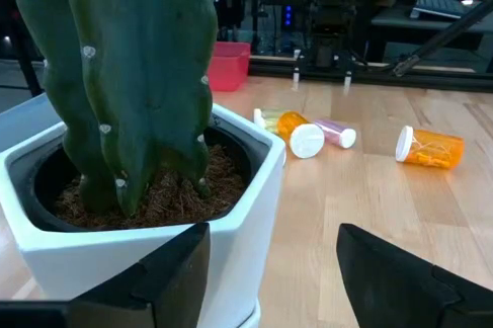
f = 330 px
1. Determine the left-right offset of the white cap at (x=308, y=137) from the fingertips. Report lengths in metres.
right 0.071 m
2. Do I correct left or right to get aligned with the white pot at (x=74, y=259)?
left
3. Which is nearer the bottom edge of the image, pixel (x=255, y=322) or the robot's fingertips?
pixel (x=255, y=322)
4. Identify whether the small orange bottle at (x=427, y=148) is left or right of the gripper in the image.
right
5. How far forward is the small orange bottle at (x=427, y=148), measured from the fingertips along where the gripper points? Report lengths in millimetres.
~304 mm
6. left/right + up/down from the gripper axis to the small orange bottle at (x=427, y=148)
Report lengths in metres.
right 0.218 m, down 0.040 m
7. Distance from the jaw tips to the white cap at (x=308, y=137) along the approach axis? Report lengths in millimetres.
~325 mm
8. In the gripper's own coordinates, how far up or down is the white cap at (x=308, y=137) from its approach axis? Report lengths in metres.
down 0.030 m
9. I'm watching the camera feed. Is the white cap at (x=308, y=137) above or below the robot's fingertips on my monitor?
above
